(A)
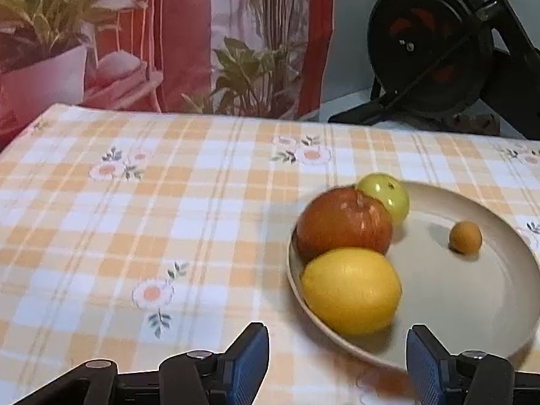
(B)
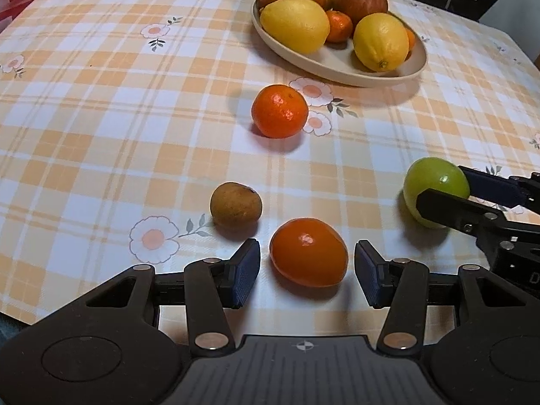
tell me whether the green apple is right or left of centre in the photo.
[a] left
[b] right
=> b
